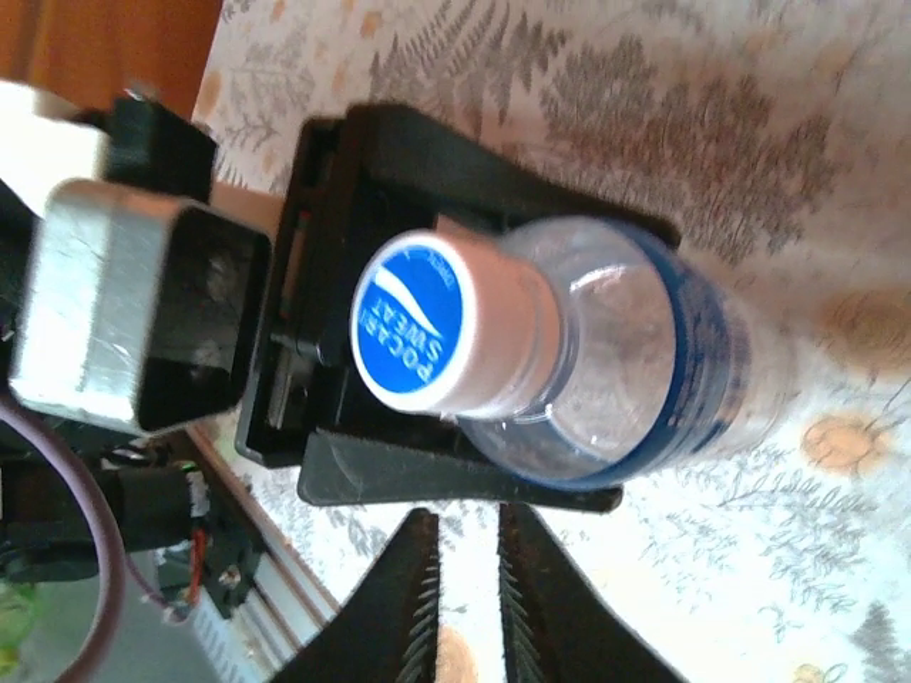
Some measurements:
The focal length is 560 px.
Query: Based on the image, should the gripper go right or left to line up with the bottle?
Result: right
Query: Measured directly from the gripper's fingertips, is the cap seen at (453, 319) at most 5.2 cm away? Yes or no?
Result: yes
